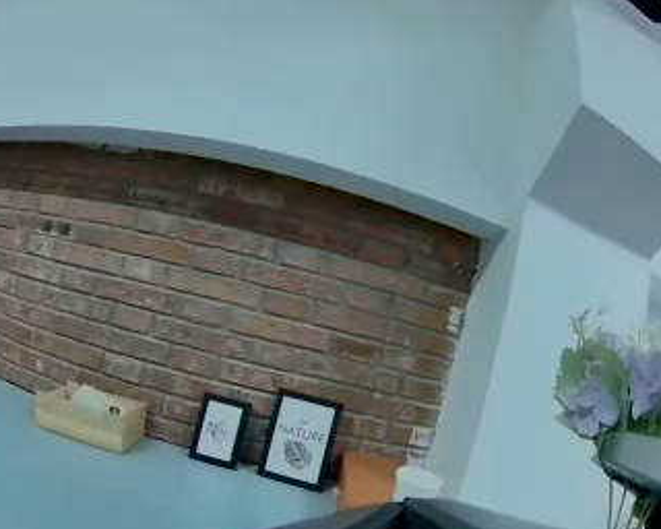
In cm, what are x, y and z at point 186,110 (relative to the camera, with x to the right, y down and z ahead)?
(-32.3, -34.9, 69.3)

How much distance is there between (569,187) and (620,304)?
0.318 meters

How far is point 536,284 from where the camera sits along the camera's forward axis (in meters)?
0.557

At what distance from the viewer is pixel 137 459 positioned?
0.551 metres

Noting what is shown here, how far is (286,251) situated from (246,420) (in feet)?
1.333

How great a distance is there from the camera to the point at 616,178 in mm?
512

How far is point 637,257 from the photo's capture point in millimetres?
576

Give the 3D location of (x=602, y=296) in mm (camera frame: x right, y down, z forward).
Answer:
(617, 41, 552)

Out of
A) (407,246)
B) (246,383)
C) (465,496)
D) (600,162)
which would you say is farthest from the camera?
(407,246)

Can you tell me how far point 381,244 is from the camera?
776 mm

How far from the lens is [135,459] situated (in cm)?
55.0

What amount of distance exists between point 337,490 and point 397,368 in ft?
1.051

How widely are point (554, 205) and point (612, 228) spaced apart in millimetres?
176

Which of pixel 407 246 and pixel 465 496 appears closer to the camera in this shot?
pixel 465 496

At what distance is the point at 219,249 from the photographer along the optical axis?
0.772m

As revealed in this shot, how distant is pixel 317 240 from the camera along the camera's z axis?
0.776m

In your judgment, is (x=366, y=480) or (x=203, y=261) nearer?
(x=366, y=480)

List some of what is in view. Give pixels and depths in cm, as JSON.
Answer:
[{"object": "flowers", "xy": [651, 385], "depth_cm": 12.1}]
